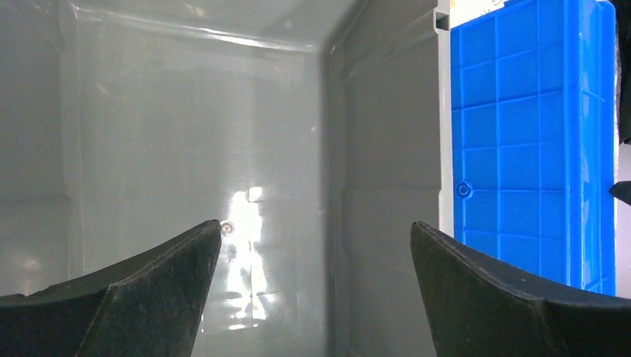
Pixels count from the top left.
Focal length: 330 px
Judge whether the surface at (91,66) lies more than 70 centimetres away from the camera. Return a boolean. -> false
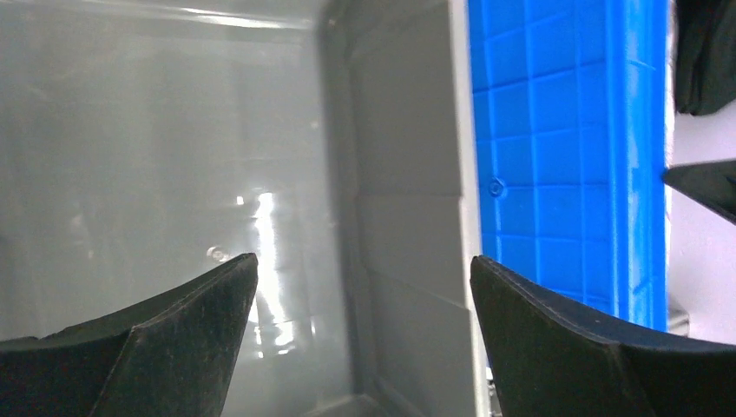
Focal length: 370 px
Judge whether the surface at (558,144) lies more than 60 centimetres away from the camera. Return a boolean. -> false
